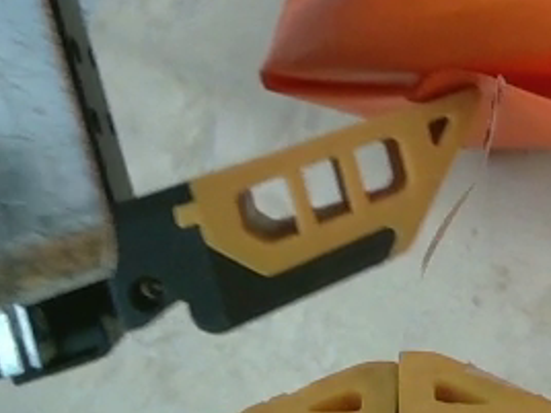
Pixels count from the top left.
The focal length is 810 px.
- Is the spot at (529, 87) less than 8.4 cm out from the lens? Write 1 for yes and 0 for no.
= 0
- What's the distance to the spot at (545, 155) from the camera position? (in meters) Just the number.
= 0.203
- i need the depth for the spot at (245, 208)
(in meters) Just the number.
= 0.144
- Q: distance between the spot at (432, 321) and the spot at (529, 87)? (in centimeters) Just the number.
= 10.7
